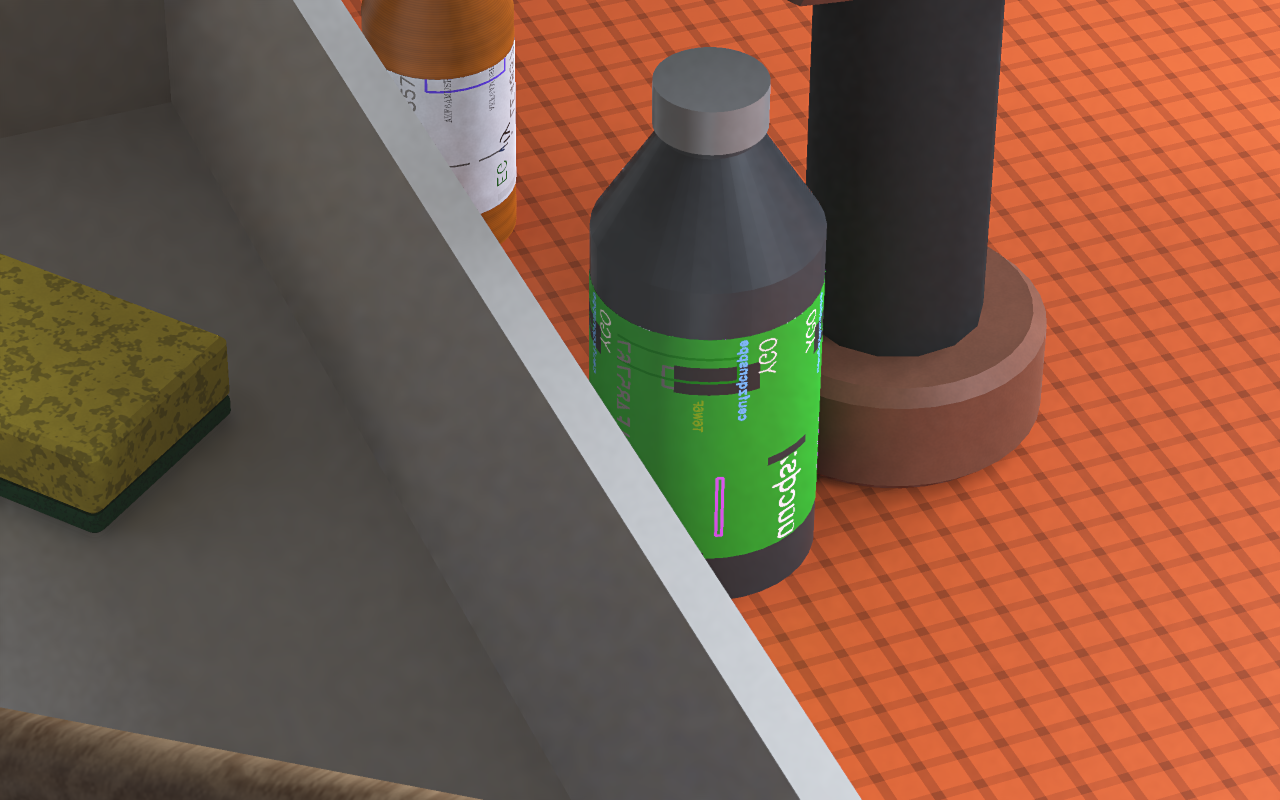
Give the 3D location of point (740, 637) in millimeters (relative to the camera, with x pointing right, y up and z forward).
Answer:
(22, -53, 947)

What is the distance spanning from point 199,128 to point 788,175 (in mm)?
269

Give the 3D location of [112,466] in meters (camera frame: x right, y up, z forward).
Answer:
(-0.143, -0.018, 1.150)

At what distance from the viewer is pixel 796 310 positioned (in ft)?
3.591

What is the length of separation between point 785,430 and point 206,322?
0.670 ft

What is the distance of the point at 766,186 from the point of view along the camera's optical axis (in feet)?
3.548

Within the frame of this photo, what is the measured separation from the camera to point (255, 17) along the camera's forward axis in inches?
47.17

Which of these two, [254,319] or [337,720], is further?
[254,319]

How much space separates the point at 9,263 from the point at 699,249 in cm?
23.5

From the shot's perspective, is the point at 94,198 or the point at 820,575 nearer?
the point at 820,575

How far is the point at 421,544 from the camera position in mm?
1155

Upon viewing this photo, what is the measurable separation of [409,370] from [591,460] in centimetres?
14.2

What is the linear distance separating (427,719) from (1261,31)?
1.381 ft

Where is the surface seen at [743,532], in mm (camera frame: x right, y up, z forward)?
(27, -35, 1129)

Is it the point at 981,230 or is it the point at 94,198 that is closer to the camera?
the point at 981,230

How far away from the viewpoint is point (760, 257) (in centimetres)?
108.1

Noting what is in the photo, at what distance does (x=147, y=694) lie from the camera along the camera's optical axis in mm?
1106

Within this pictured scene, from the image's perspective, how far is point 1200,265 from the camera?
126.5 centimetres

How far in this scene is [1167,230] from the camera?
127.9 cm

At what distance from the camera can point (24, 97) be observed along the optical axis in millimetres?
1302

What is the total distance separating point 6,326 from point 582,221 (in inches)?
7.41
